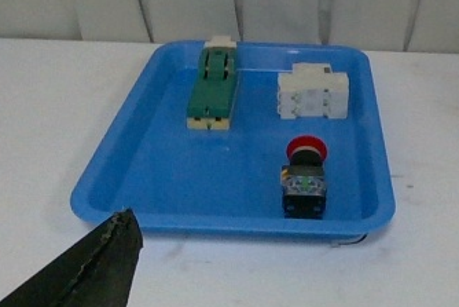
Q: will need to grip the white terminal block near (311, 90), how wide is it
1: 7 centimeters
2: 14 centimeters
A: 1
Q: camera to the blue tray near (188, 182) distance pls
1: 87 centimeters
2: 29 centimeters
3: 51 centimeters
4: 17 centimeters
A: 3
Q: How far would I have to move to get from the white terminal block near (311, 90) to the blue tray near (188, 182) in a straight line?
1: 77 centimeters
2: 35 centimeters
3: 16 centimeters
A: 3
Q: depth of the white terminal block near (311, 90)
1: 361 centimeters
2: 58 centimeters
3: 107 centimeters
4: 197 centimeters
A: 2
